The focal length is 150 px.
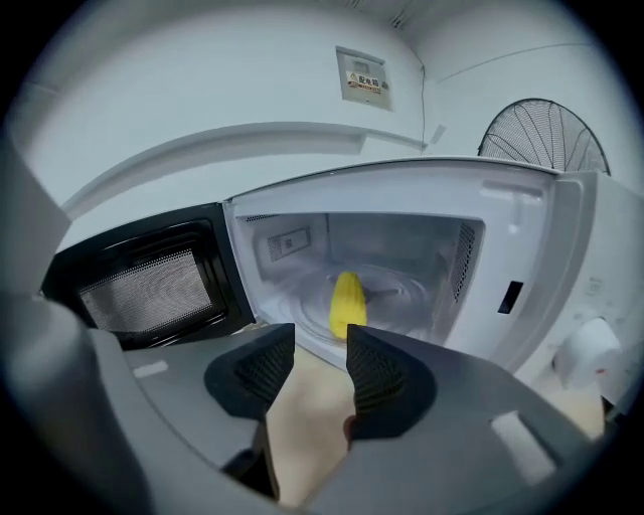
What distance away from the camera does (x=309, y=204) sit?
0.126m

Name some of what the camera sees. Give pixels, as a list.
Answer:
- microwave (523, 250)
- door (151, 286)

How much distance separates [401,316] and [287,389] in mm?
207

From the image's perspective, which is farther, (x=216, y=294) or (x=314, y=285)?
(x=314, y=285)

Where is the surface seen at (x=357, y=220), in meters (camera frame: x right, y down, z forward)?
(0.087, -0.084, 0.381)

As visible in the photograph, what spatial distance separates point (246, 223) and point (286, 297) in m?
0.167

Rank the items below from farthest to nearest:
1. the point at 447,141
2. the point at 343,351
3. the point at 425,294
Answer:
the point at 447,141 > the point at 425,294 > the point at 343,351

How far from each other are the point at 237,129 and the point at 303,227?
86.5 cm

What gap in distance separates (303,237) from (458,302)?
1.137 feet

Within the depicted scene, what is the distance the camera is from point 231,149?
77.8 cm

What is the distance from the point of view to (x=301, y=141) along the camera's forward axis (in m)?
0.893

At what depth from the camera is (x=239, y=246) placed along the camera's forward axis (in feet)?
0.766

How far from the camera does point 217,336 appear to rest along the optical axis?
22.9 centimetres

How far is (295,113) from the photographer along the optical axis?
70.5 centimetres

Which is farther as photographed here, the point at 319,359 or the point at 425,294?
the point at 425,294

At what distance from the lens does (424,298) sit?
0.252 metres

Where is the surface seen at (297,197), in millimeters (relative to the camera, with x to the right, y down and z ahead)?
(-24, -50, 130)

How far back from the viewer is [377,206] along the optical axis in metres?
0.094
